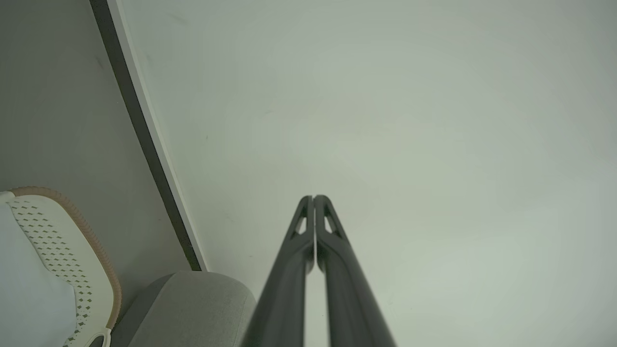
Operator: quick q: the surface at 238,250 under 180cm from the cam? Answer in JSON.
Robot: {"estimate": true}
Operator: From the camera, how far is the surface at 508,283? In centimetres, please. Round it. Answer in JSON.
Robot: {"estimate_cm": 96}
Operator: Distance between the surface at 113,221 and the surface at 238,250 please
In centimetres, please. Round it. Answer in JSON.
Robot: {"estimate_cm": 43}
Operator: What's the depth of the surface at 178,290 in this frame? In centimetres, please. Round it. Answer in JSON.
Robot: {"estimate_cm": 62}
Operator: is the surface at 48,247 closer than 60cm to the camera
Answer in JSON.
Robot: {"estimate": true}
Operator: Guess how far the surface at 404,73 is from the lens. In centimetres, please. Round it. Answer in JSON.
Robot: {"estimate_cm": 56}
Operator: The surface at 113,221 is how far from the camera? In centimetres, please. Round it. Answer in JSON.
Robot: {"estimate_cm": 59}
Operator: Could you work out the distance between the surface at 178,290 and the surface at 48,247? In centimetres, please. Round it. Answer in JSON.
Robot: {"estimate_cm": 32}
